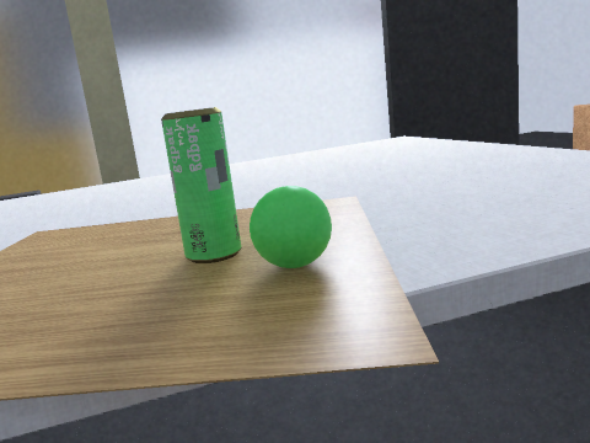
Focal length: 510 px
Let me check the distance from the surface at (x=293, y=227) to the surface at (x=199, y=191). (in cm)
10.2 cm
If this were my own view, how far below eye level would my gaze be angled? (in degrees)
14 deg
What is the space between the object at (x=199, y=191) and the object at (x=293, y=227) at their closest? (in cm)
3.4 cm
